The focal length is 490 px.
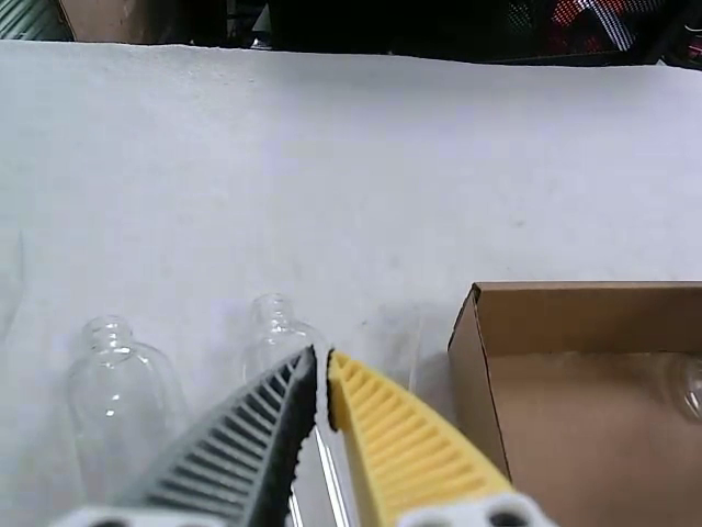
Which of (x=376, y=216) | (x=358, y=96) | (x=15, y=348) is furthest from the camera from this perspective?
(x=358, y=96)

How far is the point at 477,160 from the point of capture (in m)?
0.330

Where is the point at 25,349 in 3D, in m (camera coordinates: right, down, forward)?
(-0.144, 0.038, 0.221)

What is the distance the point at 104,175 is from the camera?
292 millimetres

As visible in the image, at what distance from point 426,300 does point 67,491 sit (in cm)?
17.5

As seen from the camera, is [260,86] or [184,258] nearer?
[184,258]

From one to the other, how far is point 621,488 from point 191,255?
0.224m

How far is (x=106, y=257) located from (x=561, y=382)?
23.0cm

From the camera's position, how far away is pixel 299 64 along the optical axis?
0.384m

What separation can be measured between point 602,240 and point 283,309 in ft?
0.631

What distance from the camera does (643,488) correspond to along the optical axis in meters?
0.202

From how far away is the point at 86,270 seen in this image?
249 millimetres

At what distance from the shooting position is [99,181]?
28.8 cm

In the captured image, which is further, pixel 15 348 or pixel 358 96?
pixel 358 96

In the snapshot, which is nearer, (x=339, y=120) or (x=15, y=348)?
(x=15, y=348)

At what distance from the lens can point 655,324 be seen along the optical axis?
221 millimetres

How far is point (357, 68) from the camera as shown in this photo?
0.388 meters

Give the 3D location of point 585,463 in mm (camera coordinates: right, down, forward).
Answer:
(98, 82, 206)

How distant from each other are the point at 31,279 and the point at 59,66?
19.6 centimetres

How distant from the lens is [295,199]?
293 millimetres

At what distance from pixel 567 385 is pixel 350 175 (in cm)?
17.1

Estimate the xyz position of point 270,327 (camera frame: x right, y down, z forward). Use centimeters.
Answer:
(-3.8, 3.0, 23.8)

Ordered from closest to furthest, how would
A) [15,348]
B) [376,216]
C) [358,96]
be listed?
[15,348] < [376,216] < [358,96]
